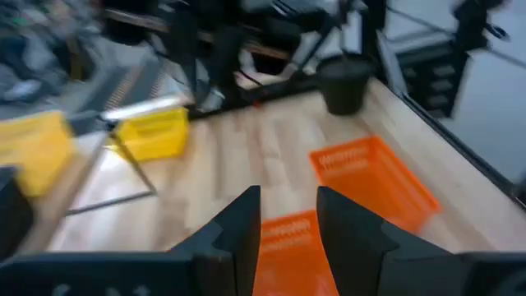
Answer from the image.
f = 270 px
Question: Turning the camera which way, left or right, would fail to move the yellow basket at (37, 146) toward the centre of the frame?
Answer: right

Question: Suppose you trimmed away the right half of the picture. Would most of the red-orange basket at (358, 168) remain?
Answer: no

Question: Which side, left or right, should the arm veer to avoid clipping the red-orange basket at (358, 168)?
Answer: left

